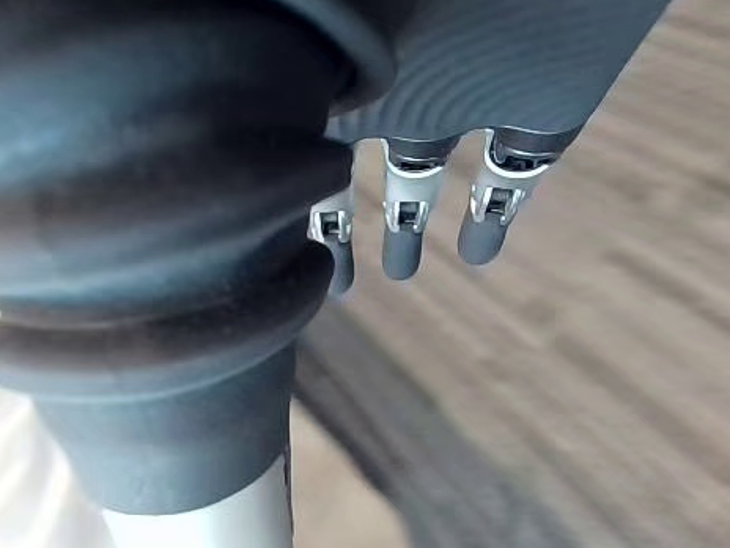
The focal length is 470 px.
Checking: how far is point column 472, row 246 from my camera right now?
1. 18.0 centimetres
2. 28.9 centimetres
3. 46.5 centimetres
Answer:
1
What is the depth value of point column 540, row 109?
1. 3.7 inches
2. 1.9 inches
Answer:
1
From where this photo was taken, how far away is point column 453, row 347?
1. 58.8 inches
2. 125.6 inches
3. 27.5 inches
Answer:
3
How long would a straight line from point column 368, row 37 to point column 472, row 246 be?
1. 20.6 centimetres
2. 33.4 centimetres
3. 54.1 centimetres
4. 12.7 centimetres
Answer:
4
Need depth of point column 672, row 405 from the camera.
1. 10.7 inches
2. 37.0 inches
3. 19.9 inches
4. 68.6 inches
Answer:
3
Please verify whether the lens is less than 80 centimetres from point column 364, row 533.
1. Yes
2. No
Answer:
1
